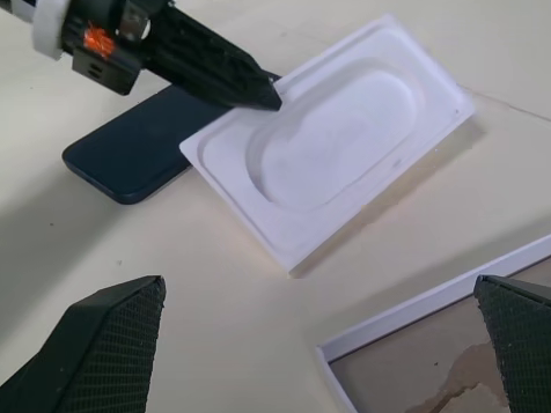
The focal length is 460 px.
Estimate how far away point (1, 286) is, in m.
0.249
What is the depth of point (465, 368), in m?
0.183
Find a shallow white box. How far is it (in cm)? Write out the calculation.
Pixel: (370, 104)
Endpoints: (284, 77), (381, 191)
Apparent span = sqrt((381 - 284)^2 + (191 - 77)^2) = 150 px
Actual span: about 8.5 cm
Depth = focal length * actual span / apparent span = 460 * 8.5 / 150 = 26.1 cm
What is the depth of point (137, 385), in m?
0.082
